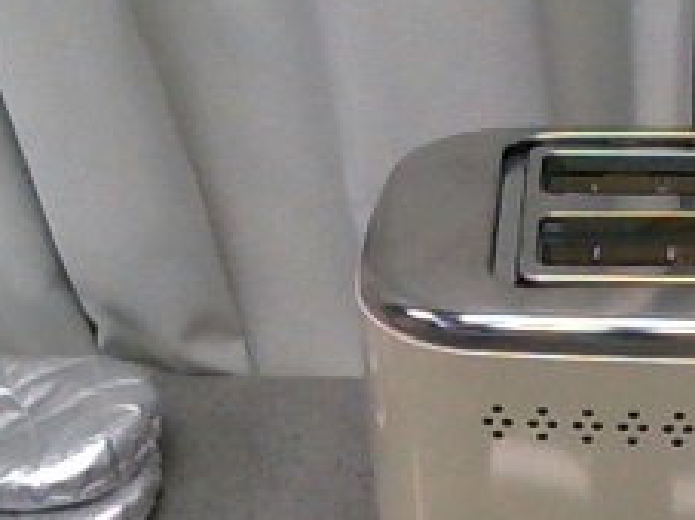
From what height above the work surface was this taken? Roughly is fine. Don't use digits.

fourteen inches

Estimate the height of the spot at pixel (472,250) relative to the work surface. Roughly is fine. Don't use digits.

seven inches

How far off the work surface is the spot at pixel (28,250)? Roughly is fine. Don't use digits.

three inches

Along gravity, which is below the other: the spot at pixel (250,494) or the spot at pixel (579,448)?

the spot at pixel (250,494)

